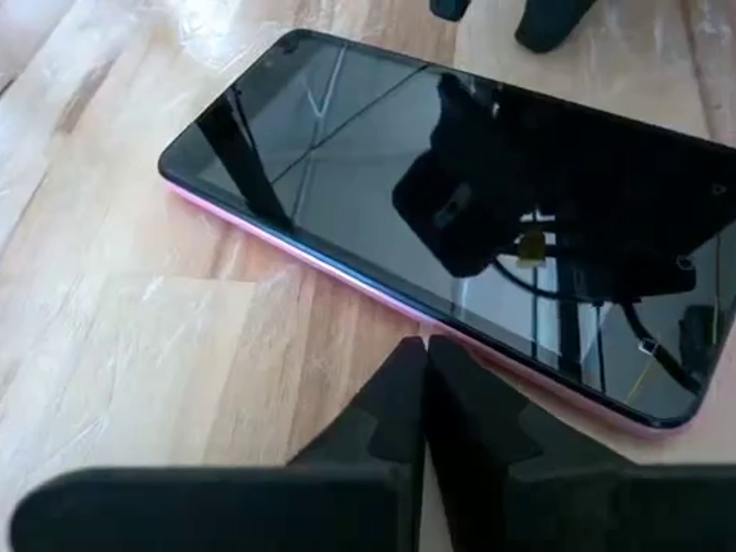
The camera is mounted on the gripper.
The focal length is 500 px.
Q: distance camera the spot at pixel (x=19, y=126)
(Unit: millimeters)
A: 180 millimeters
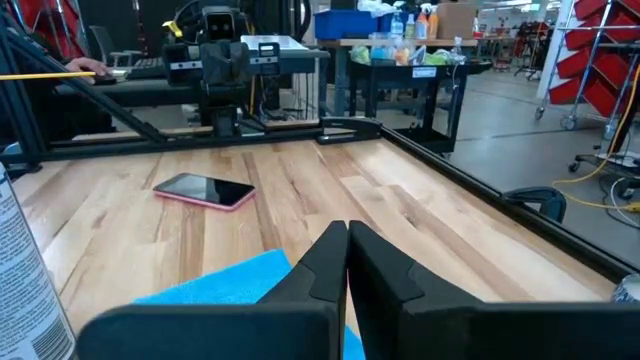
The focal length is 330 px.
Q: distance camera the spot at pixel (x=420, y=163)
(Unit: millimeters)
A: 627 millimeters
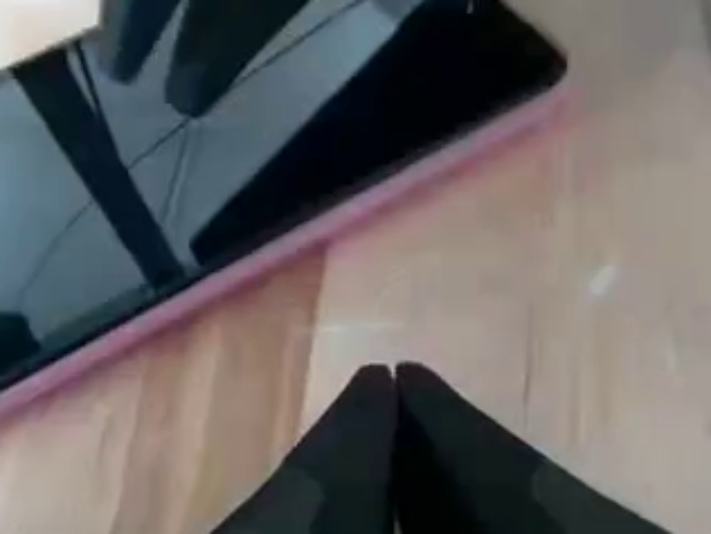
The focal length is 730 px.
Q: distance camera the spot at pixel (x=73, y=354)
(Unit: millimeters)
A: 115 millimeters
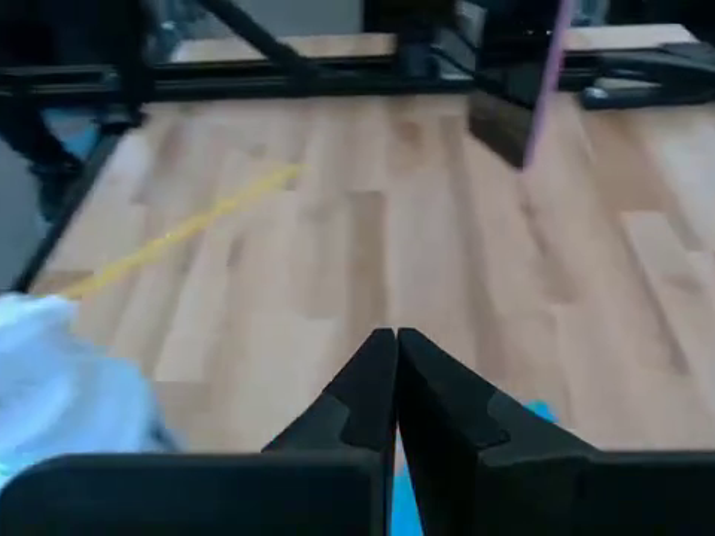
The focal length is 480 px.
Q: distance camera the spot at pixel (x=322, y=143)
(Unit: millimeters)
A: 550 millimeters
